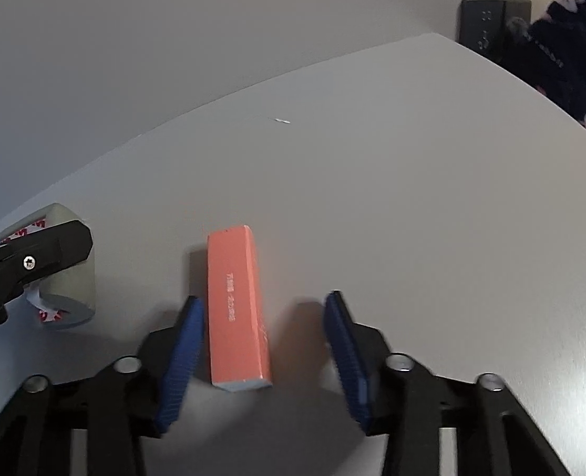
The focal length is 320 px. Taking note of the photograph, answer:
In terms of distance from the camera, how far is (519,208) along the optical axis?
0.143 m

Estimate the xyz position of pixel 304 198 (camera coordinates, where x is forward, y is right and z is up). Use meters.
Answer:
(0.166, 0.006, 0.020)

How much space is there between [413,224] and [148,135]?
0.651 feet

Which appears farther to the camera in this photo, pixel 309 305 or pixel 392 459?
pixel 309 305

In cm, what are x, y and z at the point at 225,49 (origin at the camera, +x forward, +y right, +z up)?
(21.2, -4.9, 14.4)

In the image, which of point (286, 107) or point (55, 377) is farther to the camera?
point (286, 107)

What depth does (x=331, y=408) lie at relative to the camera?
0.358ft

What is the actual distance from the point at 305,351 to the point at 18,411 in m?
0.103

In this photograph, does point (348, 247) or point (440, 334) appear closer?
point (440, 334)

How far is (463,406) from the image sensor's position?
7.0 cm

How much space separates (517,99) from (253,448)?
0.935ft

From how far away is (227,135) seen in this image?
205 mm

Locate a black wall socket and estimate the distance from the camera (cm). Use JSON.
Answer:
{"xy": [494, 21], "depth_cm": 28.0}

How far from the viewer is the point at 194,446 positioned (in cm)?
10.4

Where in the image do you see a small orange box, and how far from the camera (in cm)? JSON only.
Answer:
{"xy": [237, 310], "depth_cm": 11.7}

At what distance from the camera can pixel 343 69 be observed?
23.8 cm

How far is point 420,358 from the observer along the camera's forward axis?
4.51 inches

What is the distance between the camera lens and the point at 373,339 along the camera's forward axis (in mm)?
95

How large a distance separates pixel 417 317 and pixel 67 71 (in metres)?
0.261
